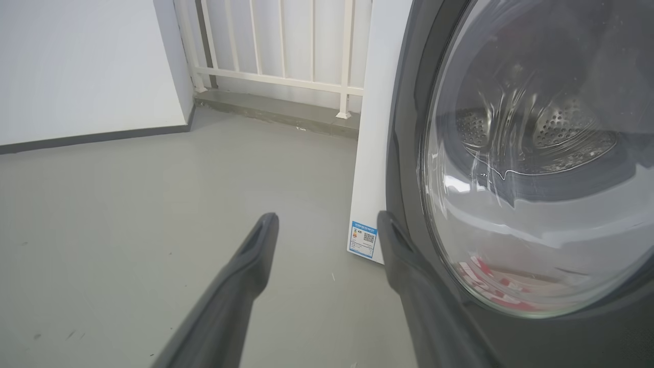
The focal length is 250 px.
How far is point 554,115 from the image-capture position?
1.286 ft

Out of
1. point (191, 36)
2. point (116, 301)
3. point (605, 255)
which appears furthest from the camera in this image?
point (191, 36)

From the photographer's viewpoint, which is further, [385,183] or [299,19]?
[299,19]

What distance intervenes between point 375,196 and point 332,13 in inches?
38.98

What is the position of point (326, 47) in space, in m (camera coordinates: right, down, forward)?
(0.003, -0.636, 1.234)

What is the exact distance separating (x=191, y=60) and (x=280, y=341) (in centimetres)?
169.3

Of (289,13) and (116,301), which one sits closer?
(116,301)

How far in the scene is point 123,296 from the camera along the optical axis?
23.54 inches

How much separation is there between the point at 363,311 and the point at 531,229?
380mm

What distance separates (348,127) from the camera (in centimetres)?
125.6

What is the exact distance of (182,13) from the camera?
143.5cm

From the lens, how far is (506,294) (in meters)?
0.490

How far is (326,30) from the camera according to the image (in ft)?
3.920

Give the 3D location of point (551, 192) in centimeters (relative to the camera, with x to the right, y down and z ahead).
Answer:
(39.0, 2.8, 42.2)

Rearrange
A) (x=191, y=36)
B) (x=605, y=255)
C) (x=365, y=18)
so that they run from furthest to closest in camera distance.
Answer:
1. (x=191, y=36)
2. (x=365, y=18)
3. (x=605, y=255)

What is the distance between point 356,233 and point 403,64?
1.356ft

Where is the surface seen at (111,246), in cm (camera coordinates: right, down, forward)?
(-64.3, 21.0, 73.1)

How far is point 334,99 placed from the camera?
1.377m

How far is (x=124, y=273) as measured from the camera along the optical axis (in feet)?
2.134

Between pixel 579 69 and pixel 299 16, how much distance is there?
1183mm

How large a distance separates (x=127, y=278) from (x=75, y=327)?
13.7cm

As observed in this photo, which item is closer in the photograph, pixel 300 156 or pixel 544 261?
pixel 544 261

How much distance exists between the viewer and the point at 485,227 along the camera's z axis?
1.591ft
